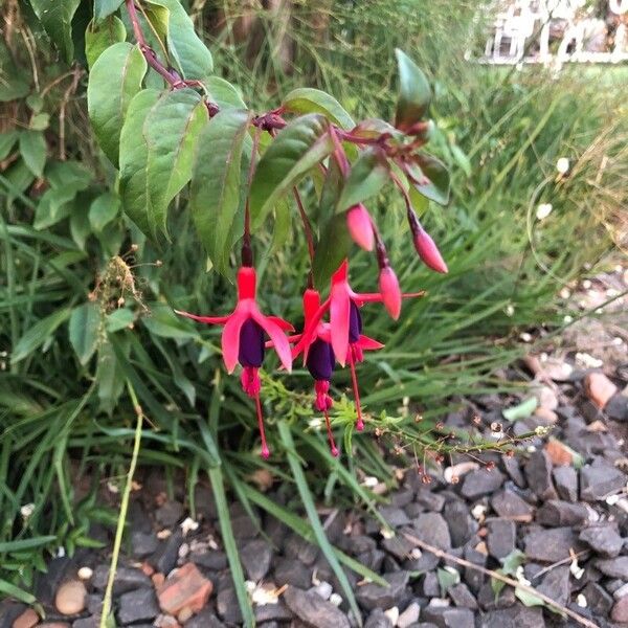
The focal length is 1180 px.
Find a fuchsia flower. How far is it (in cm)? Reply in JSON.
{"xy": [250, 339], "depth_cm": 40.1}
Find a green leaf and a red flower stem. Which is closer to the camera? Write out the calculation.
Green leaf: pixel (315, 518), depth ≈ 72.7 cm
Red flower stem: pixel (247, 207), depth ≈ 38.3 cm
Compare the depths: 38.3 < 72.7
Closer to the camera: red flower stem
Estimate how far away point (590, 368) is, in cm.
99.9
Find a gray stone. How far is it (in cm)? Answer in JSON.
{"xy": [514, 618], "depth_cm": 69.6}
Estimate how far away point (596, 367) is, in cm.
100.1
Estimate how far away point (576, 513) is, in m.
0.775
